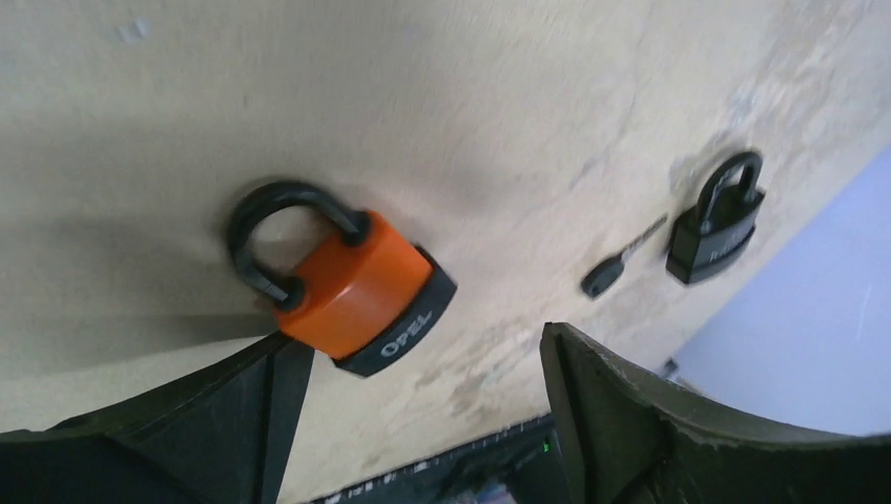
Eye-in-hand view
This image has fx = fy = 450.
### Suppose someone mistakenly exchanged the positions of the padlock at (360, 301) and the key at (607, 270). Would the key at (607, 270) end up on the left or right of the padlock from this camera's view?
Left

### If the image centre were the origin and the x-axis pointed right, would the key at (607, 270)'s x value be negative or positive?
Positive

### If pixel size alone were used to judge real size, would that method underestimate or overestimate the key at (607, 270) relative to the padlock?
Underestimate

